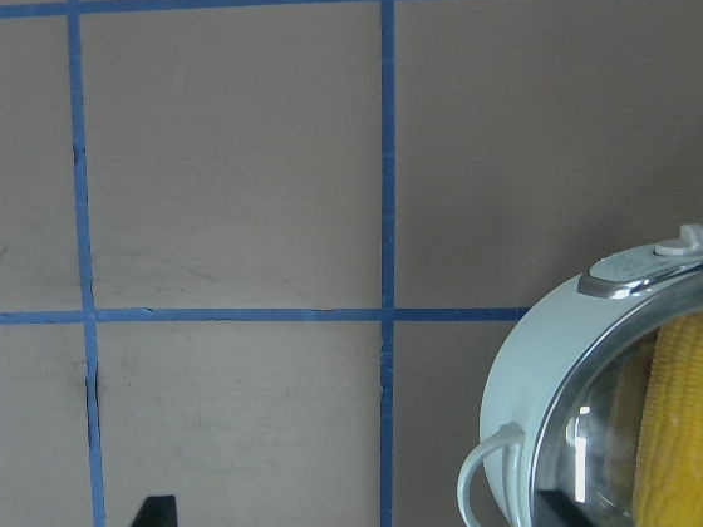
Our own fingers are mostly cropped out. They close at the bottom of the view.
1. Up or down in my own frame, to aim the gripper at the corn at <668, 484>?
down
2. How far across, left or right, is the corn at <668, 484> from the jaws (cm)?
21.5 centimeters to the right
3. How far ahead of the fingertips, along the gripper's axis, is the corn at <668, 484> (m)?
~0.193 meters
